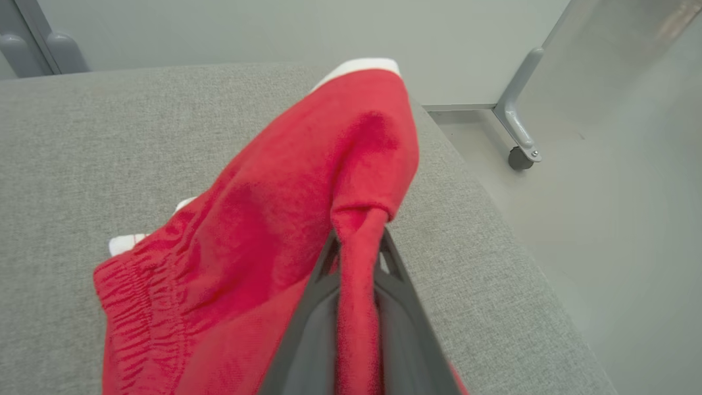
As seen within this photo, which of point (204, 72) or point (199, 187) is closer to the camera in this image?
point (199, 187)

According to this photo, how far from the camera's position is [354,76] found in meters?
0.113

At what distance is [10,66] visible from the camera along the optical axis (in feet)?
1.608

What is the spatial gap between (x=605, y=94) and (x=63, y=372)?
5.223ft

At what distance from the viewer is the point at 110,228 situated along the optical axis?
17.8cm

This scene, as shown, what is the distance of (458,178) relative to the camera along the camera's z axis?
281mm

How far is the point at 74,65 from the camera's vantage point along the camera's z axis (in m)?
0.520

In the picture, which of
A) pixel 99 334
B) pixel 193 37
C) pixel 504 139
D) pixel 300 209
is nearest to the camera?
pixel 300 209

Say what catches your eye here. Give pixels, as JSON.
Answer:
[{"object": "garment", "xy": [267, 234]}]

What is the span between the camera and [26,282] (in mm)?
152

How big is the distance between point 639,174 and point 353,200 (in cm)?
123.4

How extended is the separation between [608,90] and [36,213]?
1.621 m

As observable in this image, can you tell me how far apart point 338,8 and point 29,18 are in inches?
19.01

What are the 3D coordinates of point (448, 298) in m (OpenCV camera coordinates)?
(0.061, 0.064, 0.203)

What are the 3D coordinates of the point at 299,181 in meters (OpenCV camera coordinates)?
(-0.016, -0.005, 0.102)

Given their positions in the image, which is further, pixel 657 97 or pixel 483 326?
pixel 657 97

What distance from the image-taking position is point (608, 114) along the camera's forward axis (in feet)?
3.724

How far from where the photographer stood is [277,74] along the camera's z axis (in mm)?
312
